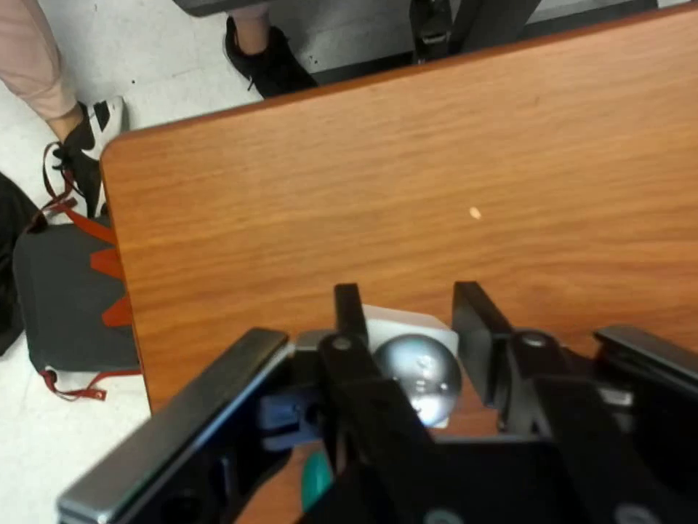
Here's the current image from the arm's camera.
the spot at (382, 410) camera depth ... 9.5 cm
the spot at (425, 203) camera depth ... 27.2 cm
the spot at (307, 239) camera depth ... 27.8 cm
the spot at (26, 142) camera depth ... 105.2 cm
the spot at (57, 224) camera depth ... 104.0 cm
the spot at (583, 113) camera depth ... 26.1 cm
